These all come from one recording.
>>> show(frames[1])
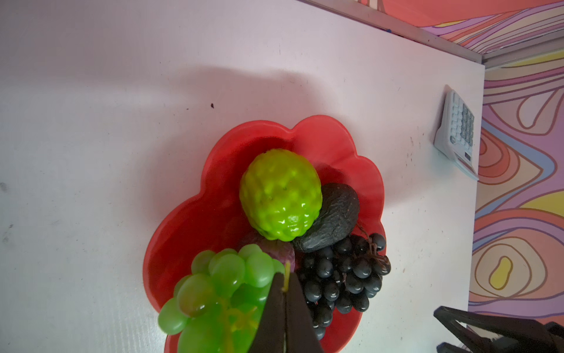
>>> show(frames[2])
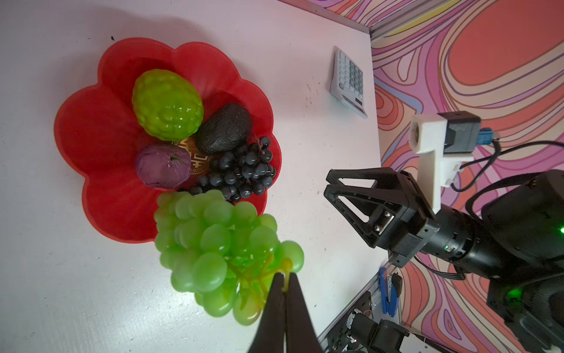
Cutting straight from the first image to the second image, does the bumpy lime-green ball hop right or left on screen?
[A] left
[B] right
[A]
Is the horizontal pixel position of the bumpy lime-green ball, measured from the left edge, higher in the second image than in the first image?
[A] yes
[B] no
[B]
